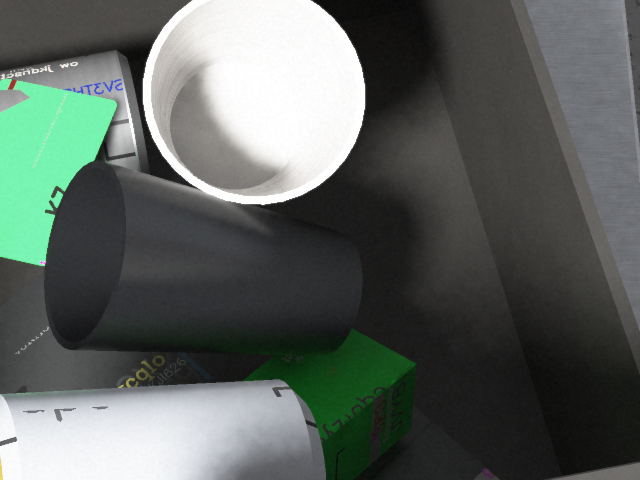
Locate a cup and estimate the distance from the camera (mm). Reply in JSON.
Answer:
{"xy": [192, 272], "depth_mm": 797}

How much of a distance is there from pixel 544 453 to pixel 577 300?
0.118m

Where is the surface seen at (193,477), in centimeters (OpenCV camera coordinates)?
(-4.1, 7.6, 69.2)

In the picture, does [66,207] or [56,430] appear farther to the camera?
[66,207]

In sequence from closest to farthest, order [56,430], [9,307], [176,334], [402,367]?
[56,430], [176,334], [402,367], [9,307]

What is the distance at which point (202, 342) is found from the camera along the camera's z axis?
817mm

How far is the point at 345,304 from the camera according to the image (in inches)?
33.00

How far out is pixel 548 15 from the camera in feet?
3.401

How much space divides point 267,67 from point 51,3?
0.123 meters

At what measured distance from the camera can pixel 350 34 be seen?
3.373 feet

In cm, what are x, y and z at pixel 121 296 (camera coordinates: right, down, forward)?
(-7.2, 2.1, 78.3)

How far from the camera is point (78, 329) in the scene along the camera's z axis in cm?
82.7

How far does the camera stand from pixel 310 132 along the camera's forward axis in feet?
2.933

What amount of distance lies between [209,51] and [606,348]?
0.221 metres

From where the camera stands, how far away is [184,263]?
31.27 inches

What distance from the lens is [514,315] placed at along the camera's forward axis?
937 millimetres

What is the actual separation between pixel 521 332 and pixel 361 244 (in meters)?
0.086

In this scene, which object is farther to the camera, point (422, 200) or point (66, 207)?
point (422, 200)
